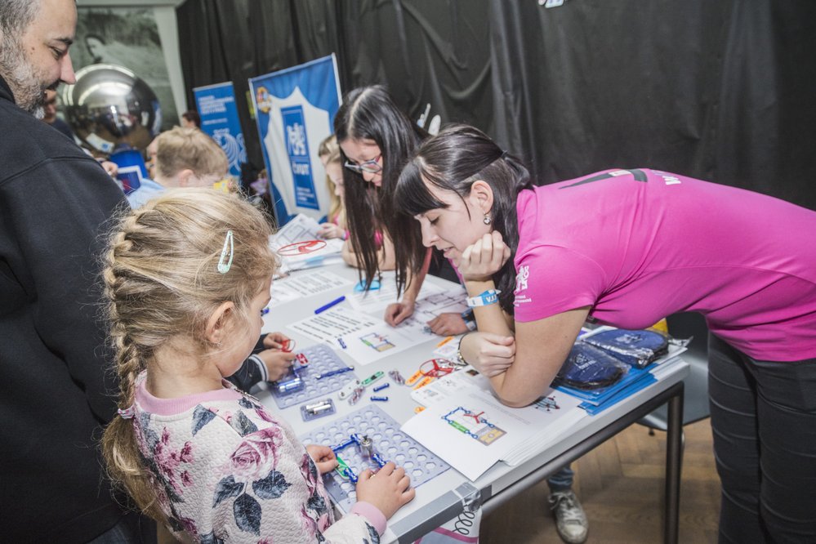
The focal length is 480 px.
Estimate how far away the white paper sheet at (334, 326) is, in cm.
156.8
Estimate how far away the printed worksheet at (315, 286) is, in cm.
202.1
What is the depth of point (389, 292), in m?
1.78
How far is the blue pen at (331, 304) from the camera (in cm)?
172.7
